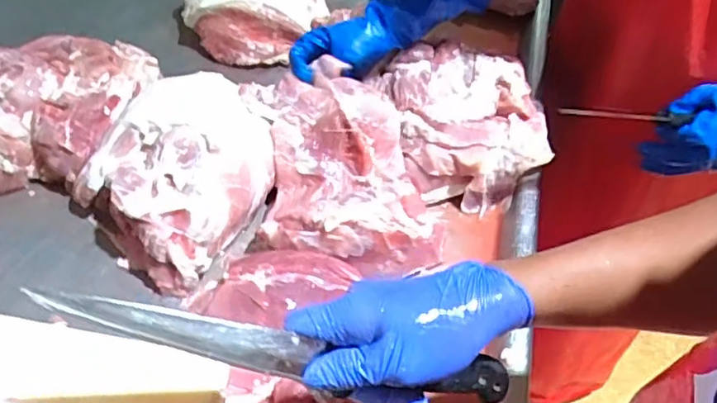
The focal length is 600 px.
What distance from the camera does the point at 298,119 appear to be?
74.3cm

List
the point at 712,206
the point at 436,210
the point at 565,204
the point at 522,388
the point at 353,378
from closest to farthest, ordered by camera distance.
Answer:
the point at 353,378 < the point at 712,206 < the point at 522,388 < the point at 436,210 < the point at 565,204

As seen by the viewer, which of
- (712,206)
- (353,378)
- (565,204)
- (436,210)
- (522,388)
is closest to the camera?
(353,378)

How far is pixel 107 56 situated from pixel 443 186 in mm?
491

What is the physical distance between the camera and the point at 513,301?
1.171ft

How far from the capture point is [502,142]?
2.498ft

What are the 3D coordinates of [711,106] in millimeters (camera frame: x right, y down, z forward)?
(435, -117, 734)

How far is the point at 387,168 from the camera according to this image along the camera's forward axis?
0.733 metres

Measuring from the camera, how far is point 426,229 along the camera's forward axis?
0.680 m

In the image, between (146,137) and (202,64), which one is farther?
(202,64)

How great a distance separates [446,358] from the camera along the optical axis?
350 mm

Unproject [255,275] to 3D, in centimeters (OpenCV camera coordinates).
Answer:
(-10.4, 7.5, 60.5)

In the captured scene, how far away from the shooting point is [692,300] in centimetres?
38.6

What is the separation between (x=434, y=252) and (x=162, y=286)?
0.315 m

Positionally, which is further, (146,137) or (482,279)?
(146,137)

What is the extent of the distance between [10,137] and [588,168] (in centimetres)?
77.0

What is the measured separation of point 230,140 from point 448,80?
0.307 meters

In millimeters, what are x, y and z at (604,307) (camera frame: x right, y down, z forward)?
(156, 67, 378)

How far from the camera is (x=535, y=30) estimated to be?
1.062 metres

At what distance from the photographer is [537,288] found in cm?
36.4

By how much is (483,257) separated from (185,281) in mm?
370

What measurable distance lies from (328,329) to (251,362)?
0.051 m

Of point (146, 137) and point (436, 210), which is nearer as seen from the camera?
point (146, 137)
